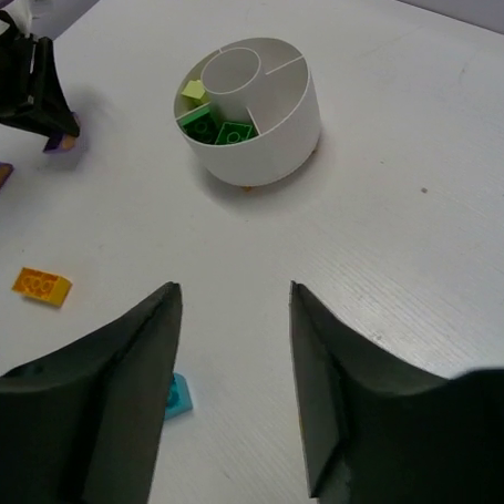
How much more must the gripper move forward for its fingers to be level with the green lego at (233, 132) (cm)? Answer in JSON.
=> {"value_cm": 28.9}
what sideways move puts the gripper in line with the orange-yellow brick (cm)? Answer in JSON. Use signs: + is left.
=> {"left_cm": 25.1}
State whether the green lego at (233, 132) appears left or right of the gripper. Answer in JSON.
=> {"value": "left"}
Is the white bowl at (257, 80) within a radius of 20 centimeters around the gripper fingertips? Answer in JSON.
=> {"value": false}
